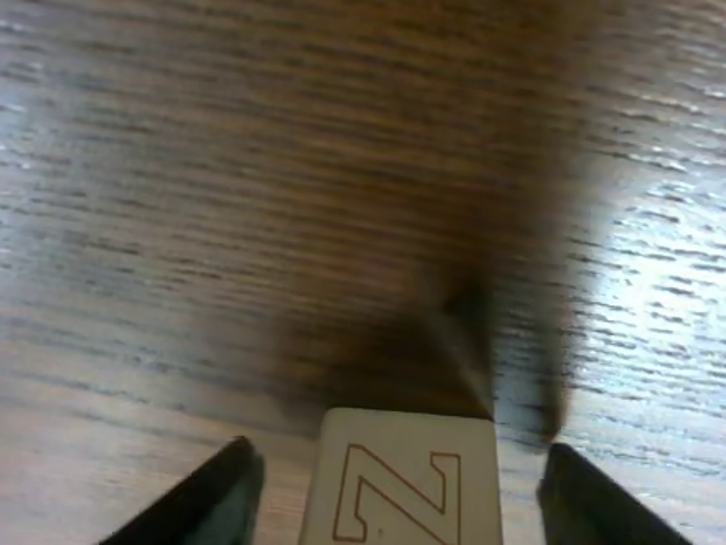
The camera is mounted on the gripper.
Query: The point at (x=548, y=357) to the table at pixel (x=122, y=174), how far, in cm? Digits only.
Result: 6.4
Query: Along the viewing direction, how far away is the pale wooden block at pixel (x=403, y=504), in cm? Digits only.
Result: 7.8
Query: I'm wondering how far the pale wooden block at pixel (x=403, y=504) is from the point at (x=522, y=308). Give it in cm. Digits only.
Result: 3.3
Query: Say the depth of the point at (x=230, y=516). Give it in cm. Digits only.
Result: 8.0
